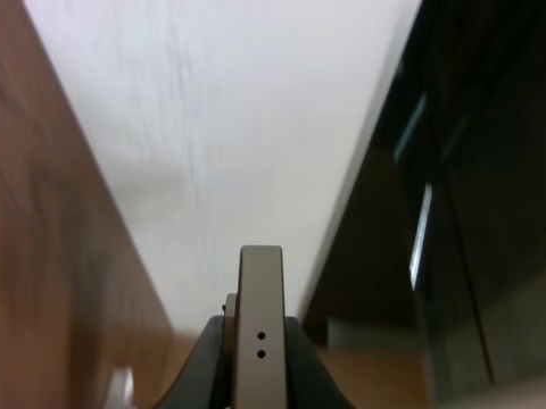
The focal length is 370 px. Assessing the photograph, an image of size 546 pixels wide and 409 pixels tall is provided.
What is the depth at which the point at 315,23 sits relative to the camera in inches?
13.22

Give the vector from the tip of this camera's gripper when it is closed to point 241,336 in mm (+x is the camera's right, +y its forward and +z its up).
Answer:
(-3, -24, 8)

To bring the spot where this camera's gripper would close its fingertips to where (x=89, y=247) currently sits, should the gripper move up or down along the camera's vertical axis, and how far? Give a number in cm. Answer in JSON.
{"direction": "down", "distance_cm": 3.0}

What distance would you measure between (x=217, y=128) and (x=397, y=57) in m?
0.21

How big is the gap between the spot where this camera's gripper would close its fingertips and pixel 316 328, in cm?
115.5

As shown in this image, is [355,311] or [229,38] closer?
[229,38]

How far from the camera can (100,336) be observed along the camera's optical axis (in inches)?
24.61

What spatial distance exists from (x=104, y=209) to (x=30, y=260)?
7.26 inches

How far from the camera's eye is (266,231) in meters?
0.64

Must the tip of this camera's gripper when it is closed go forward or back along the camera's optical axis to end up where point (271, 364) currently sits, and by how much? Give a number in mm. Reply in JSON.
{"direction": "back", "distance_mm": 27}

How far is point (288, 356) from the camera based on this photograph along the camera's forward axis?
0.235ft

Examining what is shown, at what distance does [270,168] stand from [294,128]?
3.13 inches

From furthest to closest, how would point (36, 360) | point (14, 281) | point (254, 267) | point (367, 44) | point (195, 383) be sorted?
point (36, 360), point (14, 281), point (367, 44), point (254, 267), point (195, 383)

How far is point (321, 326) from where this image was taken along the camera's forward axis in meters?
1.19

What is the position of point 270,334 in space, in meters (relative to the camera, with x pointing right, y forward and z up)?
(-0.001, 0.073, -0.026)

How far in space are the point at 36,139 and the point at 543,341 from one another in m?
1.72

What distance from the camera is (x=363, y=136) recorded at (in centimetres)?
44.8

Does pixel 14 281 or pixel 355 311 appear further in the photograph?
pixel 355 311

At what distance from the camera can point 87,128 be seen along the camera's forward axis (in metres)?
0.47

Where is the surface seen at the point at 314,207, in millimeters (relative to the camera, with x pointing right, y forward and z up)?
(63, 569, -4)

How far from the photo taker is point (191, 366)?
0.07m

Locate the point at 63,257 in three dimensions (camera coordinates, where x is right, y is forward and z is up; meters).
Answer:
(-0.275, 0.474, -0.069)

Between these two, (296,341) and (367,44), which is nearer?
(296,341)

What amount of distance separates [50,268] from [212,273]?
0.39 metres

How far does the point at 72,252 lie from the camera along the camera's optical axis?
49.6 centimetres

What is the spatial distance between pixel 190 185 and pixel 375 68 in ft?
1.01

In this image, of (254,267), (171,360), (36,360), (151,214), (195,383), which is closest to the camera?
(195,383)
